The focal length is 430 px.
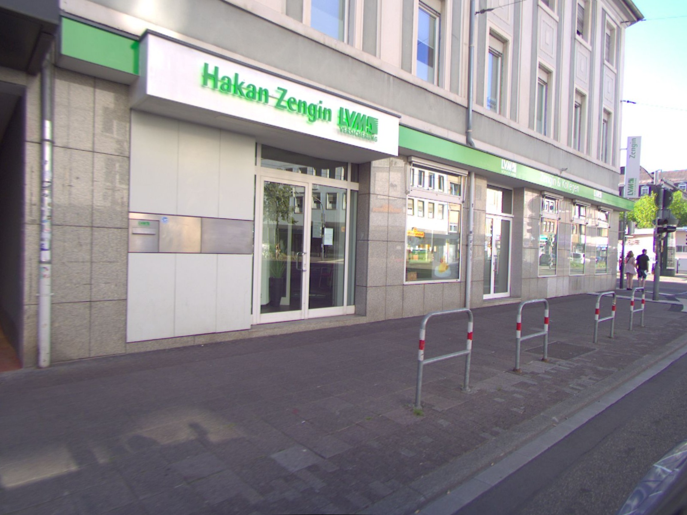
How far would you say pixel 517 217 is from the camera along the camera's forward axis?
12.7 m

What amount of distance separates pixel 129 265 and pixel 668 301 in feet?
51.0

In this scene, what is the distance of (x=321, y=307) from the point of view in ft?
25.9

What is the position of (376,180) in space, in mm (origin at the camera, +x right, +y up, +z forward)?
(643, 1441, 8267)

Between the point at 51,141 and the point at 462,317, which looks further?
the point at 462,317

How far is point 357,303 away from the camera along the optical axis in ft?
27.8

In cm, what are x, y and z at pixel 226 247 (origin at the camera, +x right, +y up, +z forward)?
(-171, 14, 617)

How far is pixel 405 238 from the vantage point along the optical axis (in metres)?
8.92

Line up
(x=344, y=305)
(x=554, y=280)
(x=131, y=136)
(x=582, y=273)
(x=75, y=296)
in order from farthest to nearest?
(x=582, y=273), (x=554, y=280), (x=344, y=305), (x=131, y=136), (x=75, y=296)

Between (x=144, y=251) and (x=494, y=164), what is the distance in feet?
27.2

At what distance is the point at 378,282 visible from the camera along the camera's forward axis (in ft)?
27.5

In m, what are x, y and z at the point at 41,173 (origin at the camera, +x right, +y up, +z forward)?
(-3.38, 0.90, 4.61)

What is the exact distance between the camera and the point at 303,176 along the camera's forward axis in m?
7.48

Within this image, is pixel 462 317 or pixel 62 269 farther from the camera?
pixel 462 317

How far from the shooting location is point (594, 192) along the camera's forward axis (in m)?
15.0

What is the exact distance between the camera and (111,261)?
5.14 m

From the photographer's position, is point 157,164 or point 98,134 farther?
point 157,164

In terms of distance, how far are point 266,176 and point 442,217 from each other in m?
5.35

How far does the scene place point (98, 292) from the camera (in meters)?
5.05

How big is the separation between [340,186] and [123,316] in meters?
4.85

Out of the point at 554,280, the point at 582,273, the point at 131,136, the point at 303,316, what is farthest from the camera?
the point at 582,273

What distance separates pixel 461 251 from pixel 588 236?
27.5 ft

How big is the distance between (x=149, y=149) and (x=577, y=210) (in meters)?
14.2
